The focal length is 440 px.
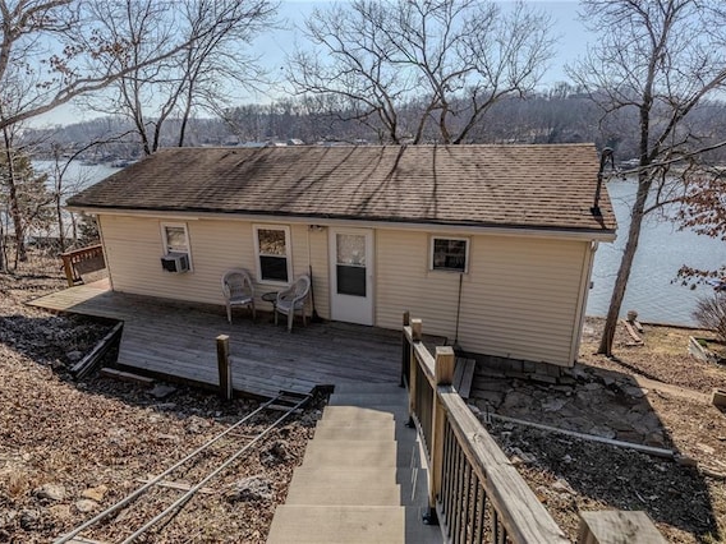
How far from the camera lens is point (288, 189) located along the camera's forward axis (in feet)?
28.4

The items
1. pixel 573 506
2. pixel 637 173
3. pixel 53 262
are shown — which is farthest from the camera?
pixel 53 262

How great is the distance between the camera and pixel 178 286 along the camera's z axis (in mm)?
9324

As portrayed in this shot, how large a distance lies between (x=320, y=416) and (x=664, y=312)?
16.9m

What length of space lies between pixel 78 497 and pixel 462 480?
329 cm

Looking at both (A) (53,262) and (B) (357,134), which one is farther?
(B) (357,134)

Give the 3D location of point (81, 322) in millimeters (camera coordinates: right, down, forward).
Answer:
(-5597, 1002, 8780)

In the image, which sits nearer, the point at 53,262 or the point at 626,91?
the point at 626,91

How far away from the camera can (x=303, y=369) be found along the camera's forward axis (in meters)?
6.76

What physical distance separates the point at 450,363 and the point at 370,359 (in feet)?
14.5

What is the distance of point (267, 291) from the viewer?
8604 mm

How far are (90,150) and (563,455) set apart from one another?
2051cm

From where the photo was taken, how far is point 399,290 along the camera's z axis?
7783mm

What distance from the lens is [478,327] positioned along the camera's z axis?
749 centimetres

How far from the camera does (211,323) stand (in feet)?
27.9

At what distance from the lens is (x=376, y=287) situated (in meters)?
7.91

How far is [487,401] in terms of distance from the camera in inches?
252

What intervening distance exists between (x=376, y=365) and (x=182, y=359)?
10.4 ft

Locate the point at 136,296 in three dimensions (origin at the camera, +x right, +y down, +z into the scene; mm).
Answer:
(-5002, 549, 9751)

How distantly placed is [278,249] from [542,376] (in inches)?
201

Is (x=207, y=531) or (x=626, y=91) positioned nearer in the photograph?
(x=207, y=531)

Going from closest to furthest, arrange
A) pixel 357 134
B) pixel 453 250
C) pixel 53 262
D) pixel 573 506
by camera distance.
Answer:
1. pixel 573 506
2. pixel 453 250
3. pixel 53 262
4. pixel 357 134

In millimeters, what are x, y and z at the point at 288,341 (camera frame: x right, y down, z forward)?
(-1301, 1211, 7699)
